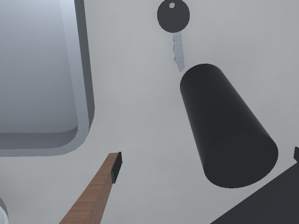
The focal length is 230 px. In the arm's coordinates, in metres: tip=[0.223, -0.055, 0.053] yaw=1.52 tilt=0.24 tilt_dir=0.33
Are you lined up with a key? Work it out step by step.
Key: pixel (174, 25)
Where the gripper would land: (187, 95)
Error right in the image ≈ -0.009 m
Error up in the image ≈ 0.059 m
Image right, in the arm's axes = (cos(yaw), sin(yaw)) = (cos(1.52), sin(1.52)) = (0.051, 0.999)
Image up, in the arm's axes = (-sin(yaw), cos(yaw)) = (-0.999, 0.051)
Move = error right · image right + error up · image up = -0.009 · (0.051, 0.999) + 0.059 · (-0.999, 0.051) = (-0.059, -0.006) m
New position = tip + move = (0.223, -0.055) + (-0.059, -0.006) = (0.164, -0.061) m
Distance to move = √((-0.059)² + (-0.006)²) = 0.059 m
Lined up (within 0.02 m)? 0.059 ≥ 0.02, so no
